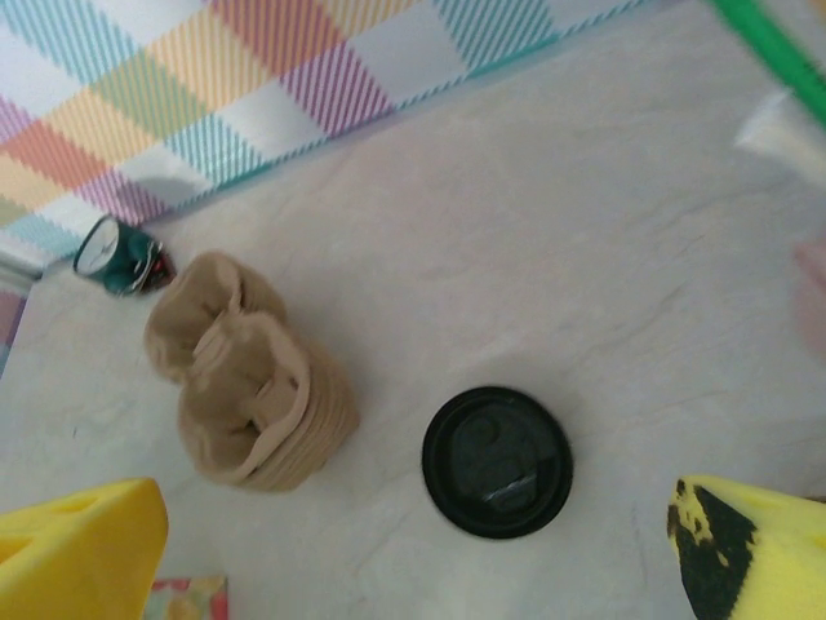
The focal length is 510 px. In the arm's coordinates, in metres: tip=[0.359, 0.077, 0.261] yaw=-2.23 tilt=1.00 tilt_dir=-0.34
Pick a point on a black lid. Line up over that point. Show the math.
Black lid: at (497, 461)
Where the gripper would land: (608, 544)
Gap right in the image ≈ -0.055 m
Gap up in the image ≈ 0.048 m
Image right, in the arm's axes = (cos(yaw), sin(yaw)) = (cos(-2.23), sin(-2.23)) = (-0.612, -0.790)
Image up, in the arm's axes = (-sin(yaw), cos(yaw)) = (0.790, -0.612)
Move = gap right * image right + gap up * image up = -0.055 * (-0.612, -0.790) + 0.048 * (0.790, -0.612) = (0.072, 0.014) m
New position = tip + move = (0.359, 0.077) + (0.072, 0.014) = (0.431, 0.091) m
Distance to move = sqrt(0.072^2 + 0.014^2) = 0.073 m
Already lined up (within 0.02 m)? 0.073 >= 0.02, so no
